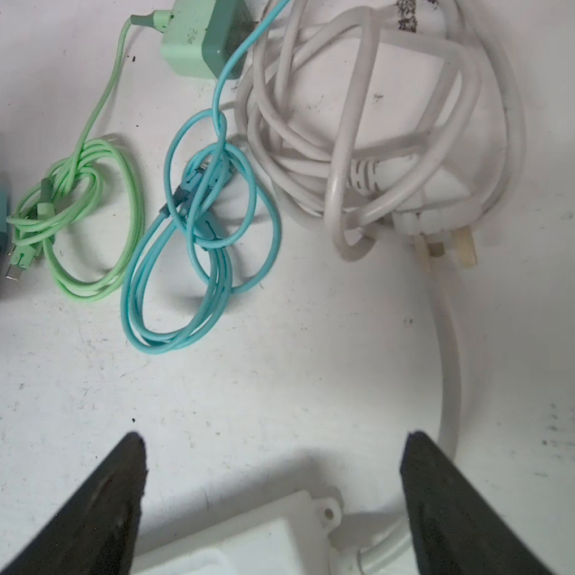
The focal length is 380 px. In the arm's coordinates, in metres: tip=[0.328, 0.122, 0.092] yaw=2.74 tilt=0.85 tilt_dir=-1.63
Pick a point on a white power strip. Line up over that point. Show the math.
White power strip: pixel (275, 541)
Where the gripper would land: (338, 414)
Gap right in the picture ≈ -0.019 m
Gap up in the picture ≈ -0.037 m
Picture right, in the arm's axes = (cos(yaw), sin(yaw)) = (cos(2.74), sin(2.74)) = (-0.920, 0.391)
Picture up, in the arm's axes = (-sin(yaw), cos(yaw)) = (-0.391, -0.920)
Move = gap right * picture right + gap up * picture up = -0.019 * (-0.920, 0.391) + (-0.037) * (-0.391, -0.920) = (0.032, 0.027) m
Target = tip + move = (0.328, 0.122) + (0.032, 0.027) = (0.360, 0.149) m
Length of the move = sqrt(0.032^2 + 0.027^2) = 0.042 m
Lined up before the move (within 0.02 m)? 0.042 >= 0.02, so no
